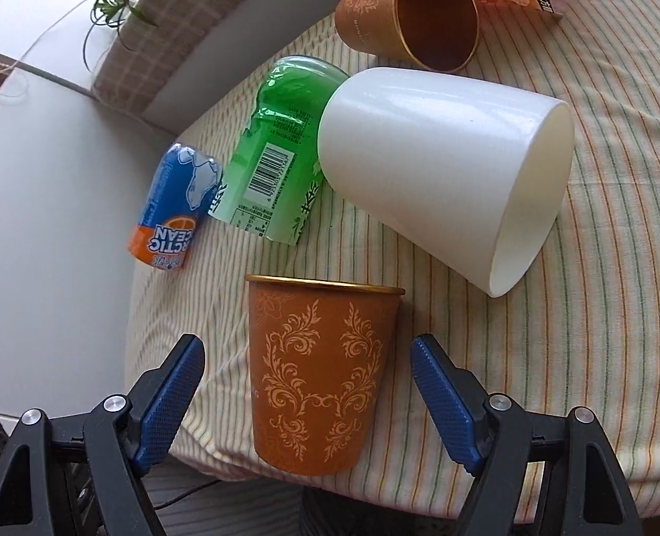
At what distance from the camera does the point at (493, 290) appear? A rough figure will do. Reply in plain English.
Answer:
10 centimeters or so.
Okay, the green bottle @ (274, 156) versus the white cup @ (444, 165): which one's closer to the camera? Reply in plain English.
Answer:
The white cup is closer.
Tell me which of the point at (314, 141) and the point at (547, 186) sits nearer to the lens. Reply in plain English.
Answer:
That's the point at (547, 186).
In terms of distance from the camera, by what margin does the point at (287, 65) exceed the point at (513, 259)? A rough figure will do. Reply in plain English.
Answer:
Close to 5 centimeters.
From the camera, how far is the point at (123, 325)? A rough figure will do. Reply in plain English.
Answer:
47 centimeters.
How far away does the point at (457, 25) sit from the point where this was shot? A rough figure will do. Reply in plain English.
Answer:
Around 15 centimeters.
